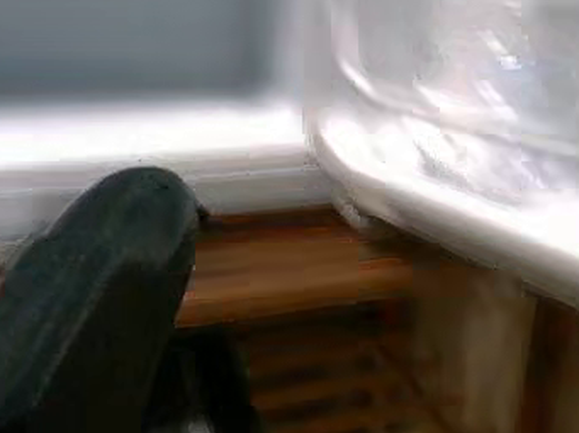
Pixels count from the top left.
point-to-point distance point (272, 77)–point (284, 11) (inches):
2
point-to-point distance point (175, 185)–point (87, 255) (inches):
1
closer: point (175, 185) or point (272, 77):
point (175, 185)
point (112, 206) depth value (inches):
3
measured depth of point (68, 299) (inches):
3
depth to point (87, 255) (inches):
3
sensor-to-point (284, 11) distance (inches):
17
